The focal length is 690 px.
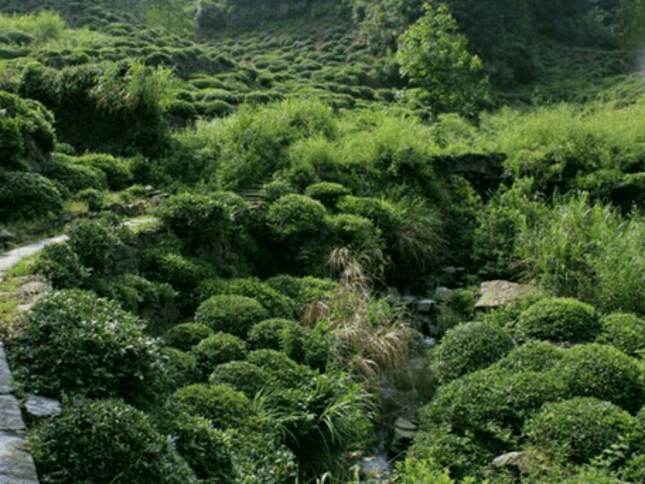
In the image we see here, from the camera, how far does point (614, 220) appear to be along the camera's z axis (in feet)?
41.7

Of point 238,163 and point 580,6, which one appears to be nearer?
point 238,163

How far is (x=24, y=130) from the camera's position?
1122 cm

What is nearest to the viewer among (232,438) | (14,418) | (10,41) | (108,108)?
(14,418)

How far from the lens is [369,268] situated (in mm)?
11304

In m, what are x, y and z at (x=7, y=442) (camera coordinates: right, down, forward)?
(-1.81, 1.15, 3.87)

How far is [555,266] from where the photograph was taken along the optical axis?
37.6 feet

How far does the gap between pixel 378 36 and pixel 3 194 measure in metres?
34.0

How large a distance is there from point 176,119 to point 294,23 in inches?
1331

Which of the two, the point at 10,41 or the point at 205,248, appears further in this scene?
the point at 10,41

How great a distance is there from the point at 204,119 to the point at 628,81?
2528 cm

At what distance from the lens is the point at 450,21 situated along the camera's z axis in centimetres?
2189

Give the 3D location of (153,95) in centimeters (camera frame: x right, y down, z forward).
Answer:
(-345, -299, 1398)

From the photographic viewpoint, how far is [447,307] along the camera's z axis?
38.1ft

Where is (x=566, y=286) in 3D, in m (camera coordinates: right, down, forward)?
(3.86, 0.71, 11.25)

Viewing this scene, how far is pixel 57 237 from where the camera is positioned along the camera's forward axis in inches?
358

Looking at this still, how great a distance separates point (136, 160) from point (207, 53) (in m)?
20.8

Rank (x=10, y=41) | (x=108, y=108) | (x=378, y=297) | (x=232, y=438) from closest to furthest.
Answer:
(x=232, y=438) → (x=378, y=297) → (x=108, y=108) → (x=10, y=41)

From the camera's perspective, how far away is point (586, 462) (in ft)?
22.3

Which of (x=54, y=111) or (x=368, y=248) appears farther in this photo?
(x=54, y=111)

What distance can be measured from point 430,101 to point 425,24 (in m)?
2.35

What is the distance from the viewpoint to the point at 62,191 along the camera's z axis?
11.0 metres

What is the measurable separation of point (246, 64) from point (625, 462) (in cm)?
3413
